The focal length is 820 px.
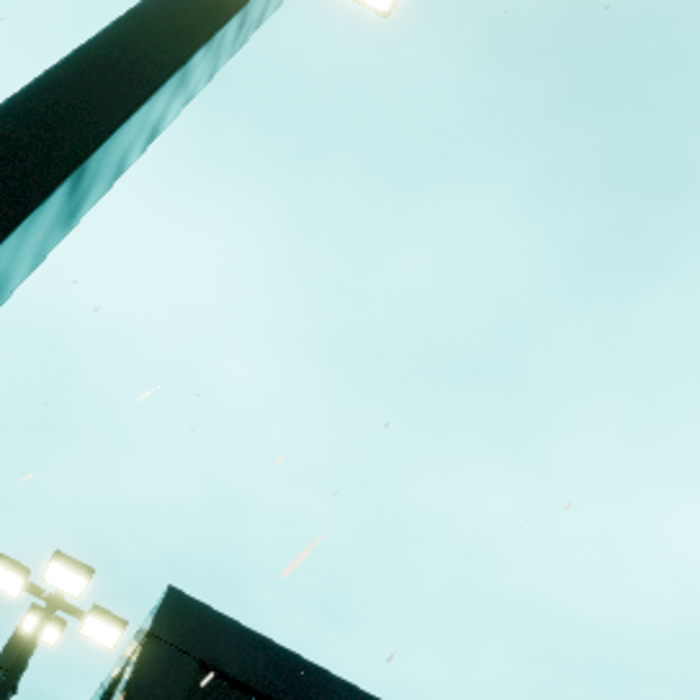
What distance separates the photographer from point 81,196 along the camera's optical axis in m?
1.42

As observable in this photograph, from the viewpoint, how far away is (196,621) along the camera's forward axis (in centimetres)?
1311

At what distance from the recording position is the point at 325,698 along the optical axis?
13361mm

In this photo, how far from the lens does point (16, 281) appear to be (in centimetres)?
127

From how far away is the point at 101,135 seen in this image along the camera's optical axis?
1403 millimetres

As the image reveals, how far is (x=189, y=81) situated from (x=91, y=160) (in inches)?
22.0

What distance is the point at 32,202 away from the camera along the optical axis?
3.92ft

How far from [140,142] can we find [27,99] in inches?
12.7

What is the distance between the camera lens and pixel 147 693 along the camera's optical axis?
11.9m

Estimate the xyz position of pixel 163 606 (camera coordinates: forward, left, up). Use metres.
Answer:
(13.00, 3.12, -4.27)

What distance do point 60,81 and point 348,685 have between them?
1378cm

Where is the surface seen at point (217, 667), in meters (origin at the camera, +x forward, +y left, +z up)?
(12.72, 2.16, -5.16)

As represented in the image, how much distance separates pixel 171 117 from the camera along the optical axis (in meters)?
1.85

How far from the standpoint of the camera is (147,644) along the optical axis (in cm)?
1242

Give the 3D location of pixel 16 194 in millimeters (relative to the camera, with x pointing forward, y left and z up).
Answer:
(1189, 504, 233)

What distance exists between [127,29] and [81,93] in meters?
0.32
